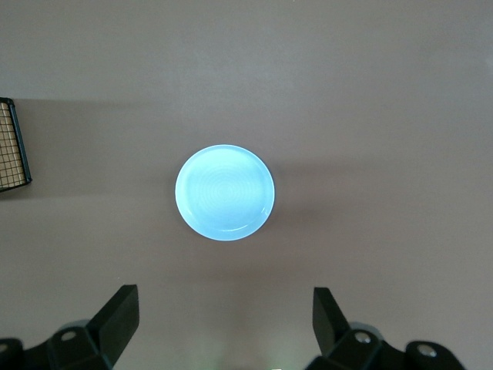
the plate located at column 225, row 194 lateral side ... left
fingertips to the plate located at column 225, row 194 along approach axis (cm) ... 40.8
